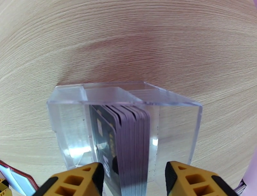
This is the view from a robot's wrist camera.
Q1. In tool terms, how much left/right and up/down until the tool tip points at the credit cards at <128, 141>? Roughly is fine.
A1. Move 0.00m to the left and 0.04m up.

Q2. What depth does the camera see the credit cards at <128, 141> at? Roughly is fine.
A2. I'd estimate 0.07m.

